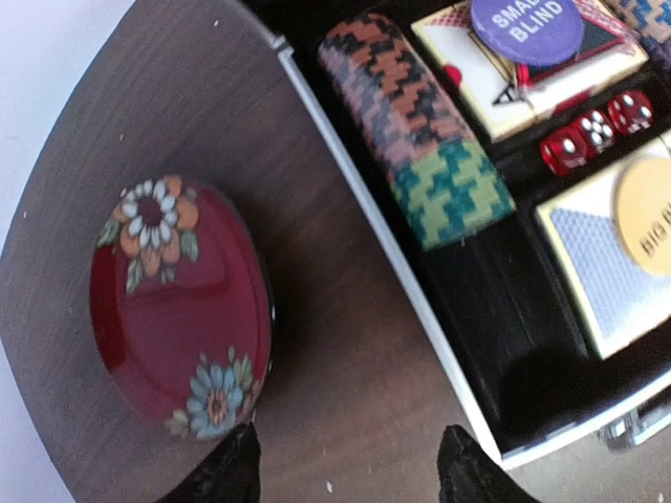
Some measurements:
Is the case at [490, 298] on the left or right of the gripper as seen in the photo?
right
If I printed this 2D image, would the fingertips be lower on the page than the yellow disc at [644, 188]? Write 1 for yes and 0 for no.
1
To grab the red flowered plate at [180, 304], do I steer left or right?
left
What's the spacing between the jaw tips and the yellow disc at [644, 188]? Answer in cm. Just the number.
13.9
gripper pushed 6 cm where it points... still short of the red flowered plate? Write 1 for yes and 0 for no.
1
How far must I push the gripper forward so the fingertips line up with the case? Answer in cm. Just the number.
6.0
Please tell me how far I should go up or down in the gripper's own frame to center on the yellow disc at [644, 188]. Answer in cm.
up 7.1
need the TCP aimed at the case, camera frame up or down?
up
